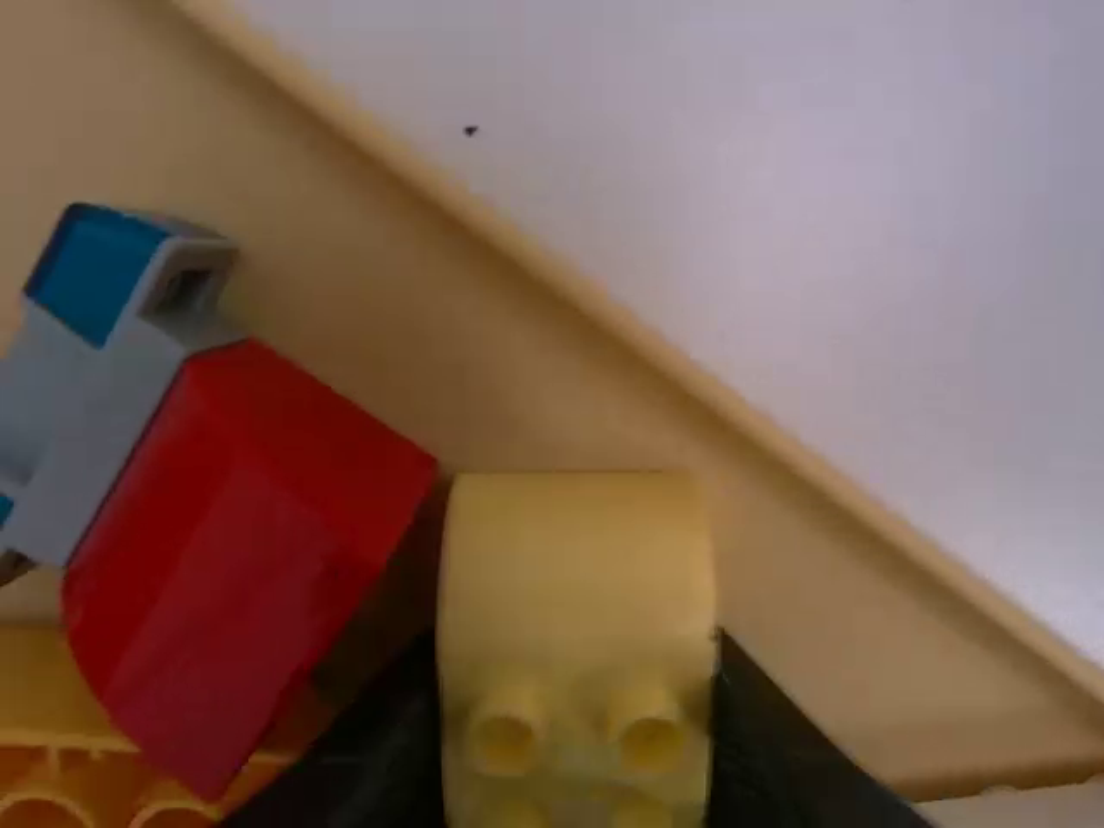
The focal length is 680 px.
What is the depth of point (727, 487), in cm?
9.1
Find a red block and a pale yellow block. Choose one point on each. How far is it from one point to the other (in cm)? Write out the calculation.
Red block: at (259, 509), depth ≈ 6.4 cm
Pale yellow block: at (577, 647), depth ≈ 7.5 cm
Gap in the image plane ≈ 3.5 cm
Depth gap = 7.5 − 6.4 = 1.1 cm
Straight-line distance = √(gap in the image plane² + depth gap²) = √(3.5² + 1.1²) = 3.7 cm
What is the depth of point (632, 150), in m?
0.08
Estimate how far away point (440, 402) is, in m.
0.09
